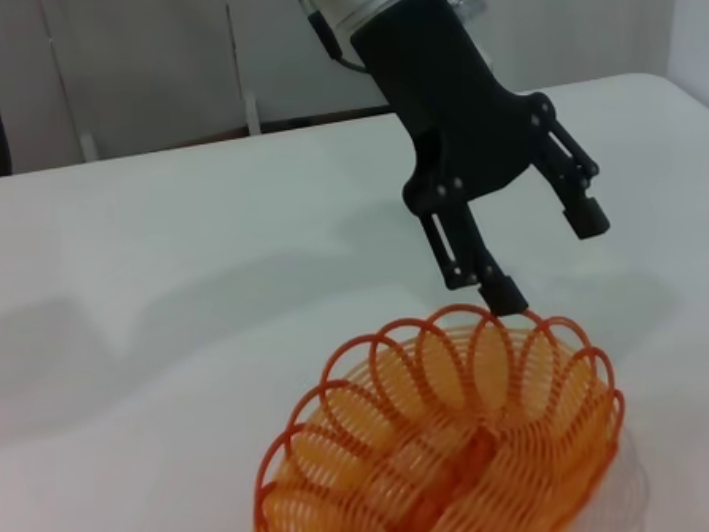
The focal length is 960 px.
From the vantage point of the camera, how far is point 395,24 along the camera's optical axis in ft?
1.309

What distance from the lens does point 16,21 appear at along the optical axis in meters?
1.797

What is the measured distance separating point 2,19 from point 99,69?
19.3 cm

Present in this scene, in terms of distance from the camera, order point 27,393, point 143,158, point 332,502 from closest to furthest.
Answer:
point 332,502, point 27,393, point 143,158

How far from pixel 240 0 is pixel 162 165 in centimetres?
121.9

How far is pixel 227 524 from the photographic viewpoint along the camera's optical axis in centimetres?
45.8

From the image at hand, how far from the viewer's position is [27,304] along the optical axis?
61.1cm

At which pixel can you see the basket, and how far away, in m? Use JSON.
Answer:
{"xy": [438, 483], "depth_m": 0.461}

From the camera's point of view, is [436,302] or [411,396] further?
[436,302]

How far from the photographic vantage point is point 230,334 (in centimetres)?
57.6

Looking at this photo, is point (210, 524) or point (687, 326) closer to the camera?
point (210, 524)

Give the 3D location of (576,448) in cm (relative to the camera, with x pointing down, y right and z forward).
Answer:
(8.7, 10.6, 45.6)

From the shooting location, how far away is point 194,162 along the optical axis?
754 millimetres

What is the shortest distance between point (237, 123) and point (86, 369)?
5.063 ft

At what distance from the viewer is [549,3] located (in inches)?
49.58

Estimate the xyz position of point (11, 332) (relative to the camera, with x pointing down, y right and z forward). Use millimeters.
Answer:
(39, -203, 589)

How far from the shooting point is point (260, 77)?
6.593 feet

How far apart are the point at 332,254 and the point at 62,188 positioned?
8.92 inches
